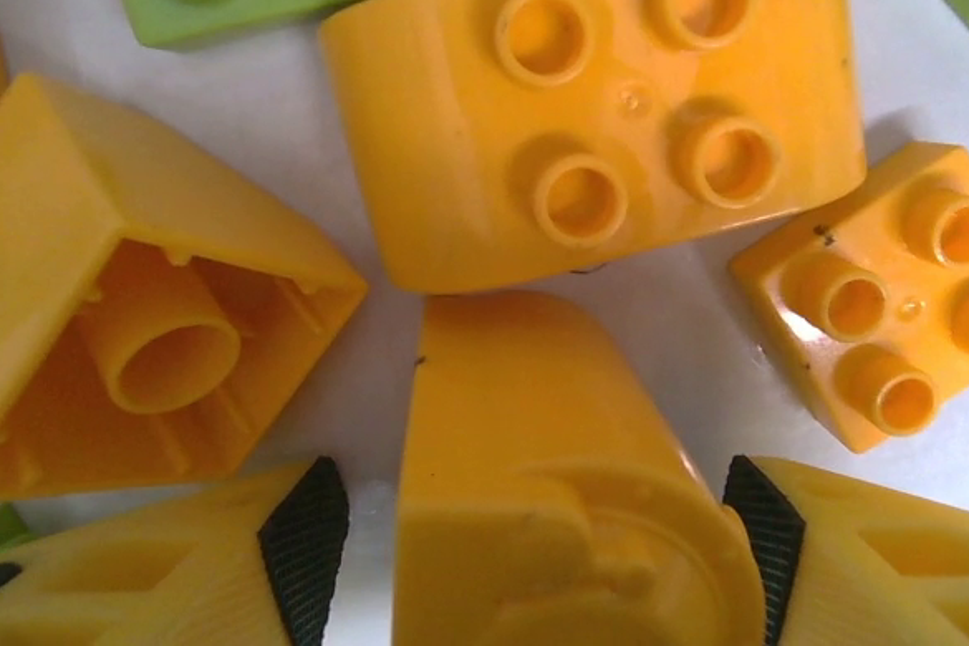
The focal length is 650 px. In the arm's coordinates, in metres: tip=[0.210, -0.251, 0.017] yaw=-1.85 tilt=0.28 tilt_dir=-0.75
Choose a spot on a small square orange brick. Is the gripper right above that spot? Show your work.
Small square orange brick: at (893, 298)
Spot straight below the gripper: (530, 482)
Gap right in the picture: about 0.047 m
Gap up in the picture: about 0.029 m
Picture right, in the arm's axes = (cos(yaw), sin(yaw)) = (cos(-1.85), sin(-1.85)) = (-0.276, -0.961)
Picture up, in the arm's axes = (-sin(yaw), cos(yaw)) = (0.961, -0.276)
Move = gap right * picture right + gap up * picture up = 0.047 * (-0.276, -0.961) + 0.029 * (0.961, -0.276) = (0.015, -0.053) m
New position = tip + move = (0.210, -0.251) + (0.015, -0.053) = (0.225, -0.304) m
Length of the move = sqrt(0.015^2 + (-0.053)^2) = 0.055 m
Lined up (within 0.02 m)? 0.055 >= 0.02, so no
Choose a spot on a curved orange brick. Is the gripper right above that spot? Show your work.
Curved orange brick: at (595, 100)
Spot straight below the gripper: (530, 482)
Gap right in the picture: about 0.004 m
Gap up in the picture: about 0.054 m
Picture right, in the arm's axes = (cos(yaw), sin(yaw)) = (cos(-1.85), sin(-1.85)) = (-0.276, -0.961)
Picture up, in the arm's axes = (-sin(yaw), cos(yaw)) = (0.961, -0.276)
Move = gap right * picture right + gap up * picture up = 0.004 * (-0.276, -0.961) + 0.054 * (0.961, -0.276) = (0.051, -0.019) m
New position = tip + move = (0.210, -0.251) + (0.051, -0.019) = (0.261, -0.270) m
Length of the move = sqrt(0.051^2 + (-0.019)^2) = 0.054 m
Lined up (within 0.02 m)? 0.054 >= 0.02, so no
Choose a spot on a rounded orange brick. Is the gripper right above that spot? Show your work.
Rounded orange brick: at (537, 398)
Spot straight below the gripper: (530, 482)
Gap right in the picture: about -0.003 m
Gap up in the picture: about 0.027 m
Picture right, in the arm's axes = (cos(yaw), sin(yaw)) = (cos(-1.85), sin(-1.85)) = (-0.276, -0.961)
Picture up, in the arm's axes = (-sin(yaw), cos(yaw)) = (0.961, -0.276)
Move = gap right * picture right + gap up * picture up = -0.003 * (-0.276, -0.961) + 0.027 * (0.961, -0.276) = (0.027, -0.005) m
New position = tip + move = (0.210, -0.251) + (0.027, -0.005) = (0.237, -0.256) m
Length of the move = sqrt(0.027^2 + (-0.005)^2) = 0.027 m
Lined up (within 0.02 m)? 0.027 >= 0.02, so no
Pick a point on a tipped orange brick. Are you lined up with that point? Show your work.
Tipped orange brick: at (148, 332)
Spot straight below the gripper: (530, 482)
Gap right in the picture: about -0.040 m
Gap up in the picture: about 0.033 m
Picture right, in the arm's axes = (cos(yaw), sin(yaw)) = (cos(-1.85), sin(-1.85)) = (-0.276, -0.961)
Picture up, in the arm's axes = (-sin(yaw), cos(yaw)) = (0.961, -0.276)
Move = gap right * picture right + gap up * picture up = -0.040 * (-0.276, -0.961) + 0.033 * (0.961, -0.276) = (0.043, 0.029) m
New position = tip + move = (0.210, -0.251) + (0.043, 0.029) = (0.253, -0.222) m
Length of the move = sqrt(0.043^2 + 0.029^2) = 0.052 m
Lined up (within 0.02 m)? 0.052 >= 0.02, so no
